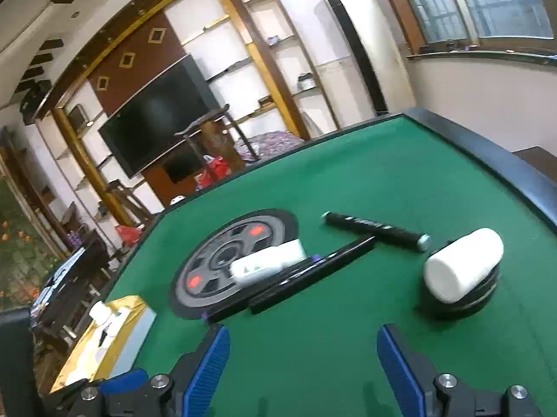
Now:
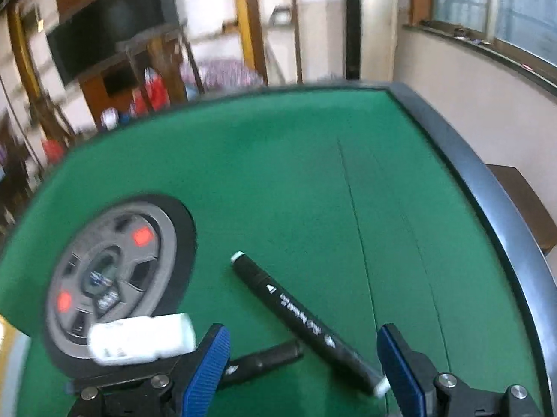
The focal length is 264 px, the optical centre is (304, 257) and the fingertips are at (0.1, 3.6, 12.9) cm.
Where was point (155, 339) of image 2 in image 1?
[281, 257]
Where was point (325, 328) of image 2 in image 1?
[385, 223]
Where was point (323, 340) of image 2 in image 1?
[384, 228]
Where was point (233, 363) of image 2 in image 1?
[333, 253]
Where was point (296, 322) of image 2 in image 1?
[368, 228]
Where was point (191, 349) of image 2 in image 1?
[305, 255]
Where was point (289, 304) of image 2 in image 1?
[361, 220]
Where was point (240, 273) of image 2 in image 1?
[330, 222]
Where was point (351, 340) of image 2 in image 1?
[401, 226]
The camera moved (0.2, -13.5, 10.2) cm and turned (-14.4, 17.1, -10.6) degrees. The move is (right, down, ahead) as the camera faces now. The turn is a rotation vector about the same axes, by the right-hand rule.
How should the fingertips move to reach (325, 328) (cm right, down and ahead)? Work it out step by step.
In image 1: (385, 223)
Lens distortion: small
Without the rotation = (385, 223) rotated by (14.4, -17.1, 10.6) degrees = (317, 164)
Disparity in y = 164 − 328 = -164 px
Pixels from centre = 164 − 257 = -93 px
Depth = (focal length × move down − pixels from centre × move ahead) ÷ disparity = (264 × (-13.5) − (-93) × 10.2) ÷ (-164) = (-3564 − (-948.6)) ÷ (-164) = -2615.4 ÷ (-164) = 15.9 cm
Right of the camera = (x − centre x) × depth ÷ focal length = (325 − 304) × 15.9 ÷ 264 = 1.3 cm
Down from the camera = (y − centre y) × depth ÷ focal length = (328 − 257) × 15.9 ÷ 264 = 4.3 cm
From the fingertips = (right, down, depth) − fingertips = (1.3, 4.3, 15.9) − (0.1, 3.6, 12.9) = (1.2, 0.7, 3.0) cm
Between the fingers? no
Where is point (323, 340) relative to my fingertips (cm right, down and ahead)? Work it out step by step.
In image 1: (384, 228)
Lens distortion: small
Without the rotation = (384, 228) rotated by (14.4, -17.1, 10.6) degrees = (315, 169)
Disparity in y = 169 − 340 = -171 px
Pixels from centre = 169 − 257 = -88 px
Depth = (focal length × move down − pixels from centre × move ahead) ÷ disparity = (264 × (-13.5) − (-88) × 10.2) ÷ (-171) = (-3564 − (-897.6)) ÷ (-171) = -2666.4 ÷ (-171) = 15.6 cm
Right of the camera ≈ 1.2 cm
Down from the camera ≈ 5.1 cm
From the fingertips = (right, down, depth) − fingertips = (1.2, 5.1, 15.6) − (0.1, 3.6, 12.9) = (1.1, 1.5, 2.7) cm
Between the fingers? no
